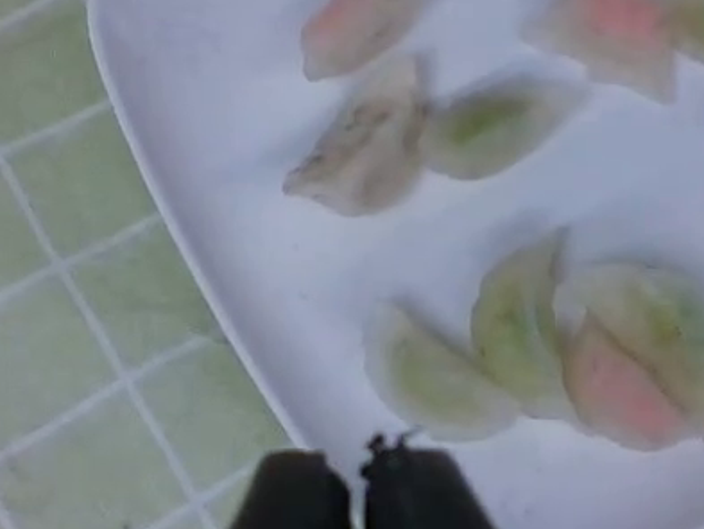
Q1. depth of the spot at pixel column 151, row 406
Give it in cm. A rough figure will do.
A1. Approx. 46 cm

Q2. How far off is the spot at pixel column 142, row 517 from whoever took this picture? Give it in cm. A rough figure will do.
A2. Approx. 45 cm

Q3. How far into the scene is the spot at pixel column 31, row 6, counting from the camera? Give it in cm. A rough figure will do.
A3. Approx. 49 cm

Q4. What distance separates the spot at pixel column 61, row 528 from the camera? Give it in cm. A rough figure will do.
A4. Approx. 45 cm

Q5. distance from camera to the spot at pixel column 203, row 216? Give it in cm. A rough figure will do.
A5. Approx. 47 cm

